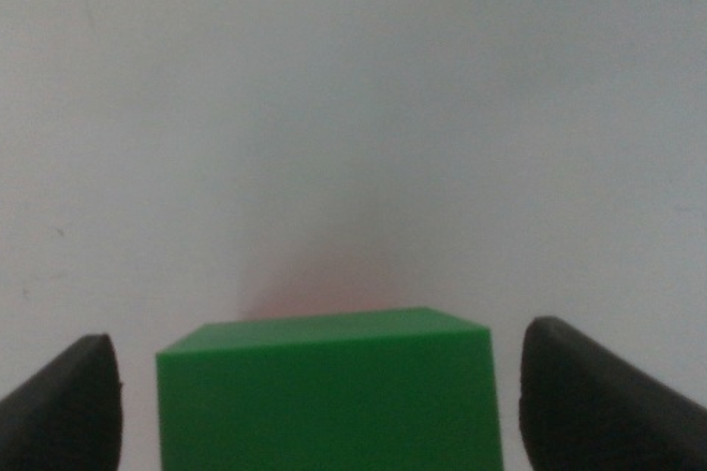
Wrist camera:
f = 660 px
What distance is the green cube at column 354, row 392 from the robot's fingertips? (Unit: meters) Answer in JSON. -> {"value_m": 0.011}
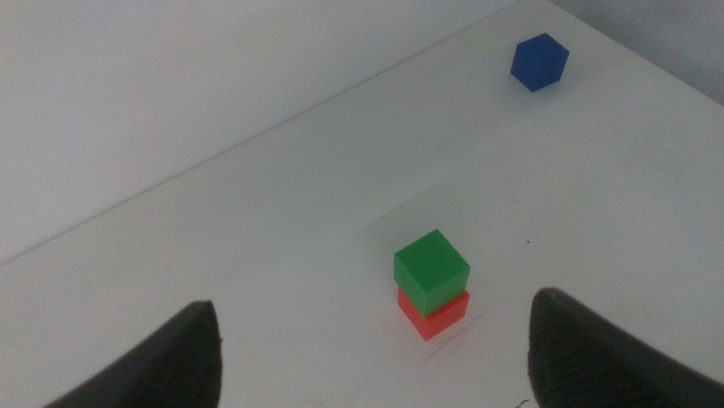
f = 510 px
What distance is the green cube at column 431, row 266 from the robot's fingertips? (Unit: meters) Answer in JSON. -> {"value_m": 0.337}
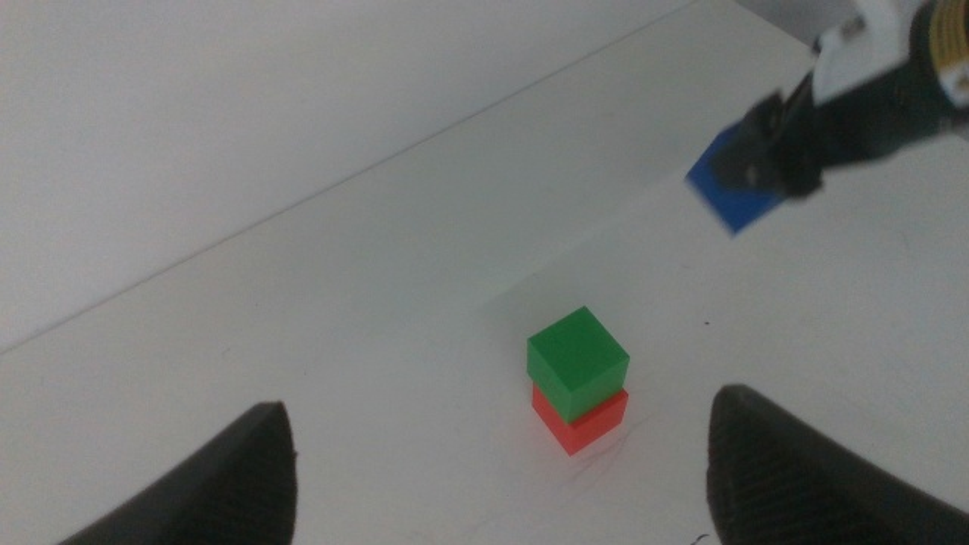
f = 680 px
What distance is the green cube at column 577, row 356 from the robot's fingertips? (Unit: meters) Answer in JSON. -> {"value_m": 0.336}
